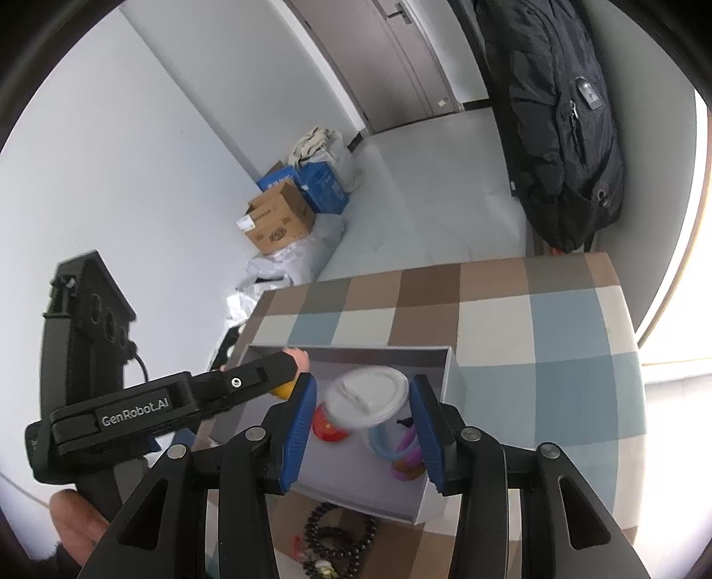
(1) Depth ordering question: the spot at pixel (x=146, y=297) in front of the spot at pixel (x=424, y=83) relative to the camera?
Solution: yes
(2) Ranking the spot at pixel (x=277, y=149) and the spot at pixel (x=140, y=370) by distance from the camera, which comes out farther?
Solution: spot at pixel (x=277, y=149)
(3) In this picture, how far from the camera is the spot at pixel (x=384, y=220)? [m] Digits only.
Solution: 1.164
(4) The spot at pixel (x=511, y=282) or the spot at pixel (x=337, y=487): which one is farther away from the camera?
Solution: spot at pixel (x=511, y=282)
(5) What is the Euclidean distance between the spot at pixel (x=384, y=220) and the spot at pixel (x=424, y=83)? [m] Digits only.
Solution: 1.538
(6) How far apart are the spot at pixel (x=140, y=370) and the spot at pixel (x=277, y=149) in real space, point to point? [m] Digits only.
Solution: 1.332
